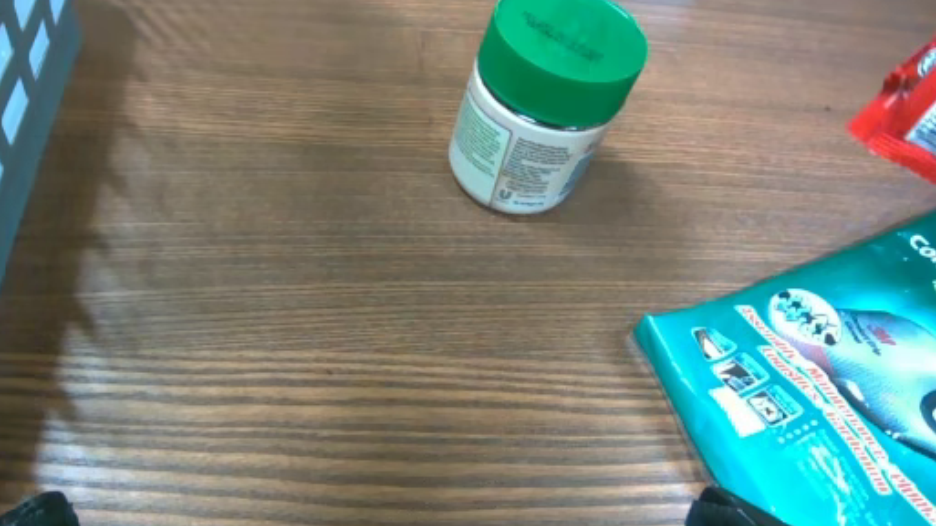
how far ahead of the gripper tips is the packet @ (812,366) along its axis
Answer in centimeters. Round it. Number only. 15
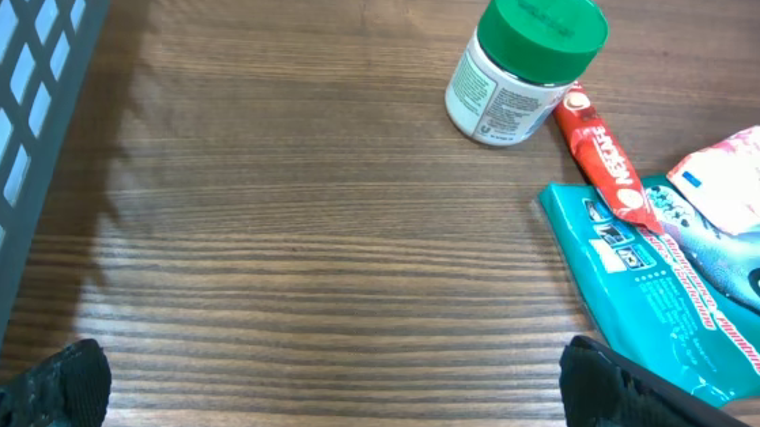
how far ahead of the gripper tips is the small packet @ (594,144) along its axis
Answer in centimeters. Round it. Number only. 21
